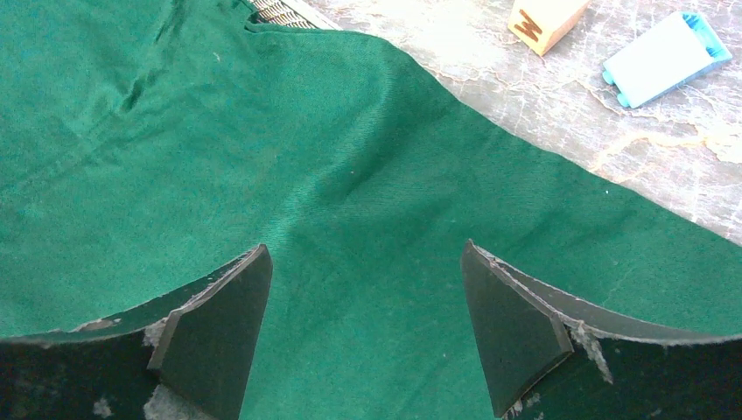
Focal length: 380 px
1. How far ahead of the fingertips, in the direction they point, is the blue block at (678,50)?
About 10.6 cm.
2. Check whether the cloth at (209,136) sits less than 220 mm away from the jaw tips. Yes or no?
Yes.
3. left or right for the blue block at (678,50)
Right.
